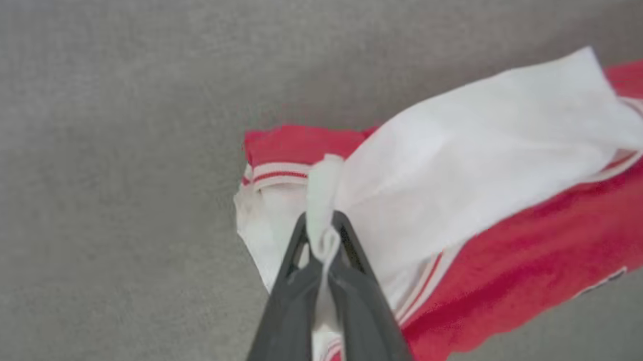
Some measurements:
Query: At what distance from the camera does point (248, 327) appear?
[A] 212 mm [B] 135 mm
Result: A
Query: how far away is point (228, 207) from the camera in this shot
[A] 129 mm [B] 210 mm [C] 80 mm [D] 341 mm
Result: B
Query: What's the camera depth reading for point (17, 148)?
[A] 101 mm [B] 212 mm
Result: B
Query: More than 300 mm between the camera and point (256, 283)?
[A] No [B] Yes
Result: A
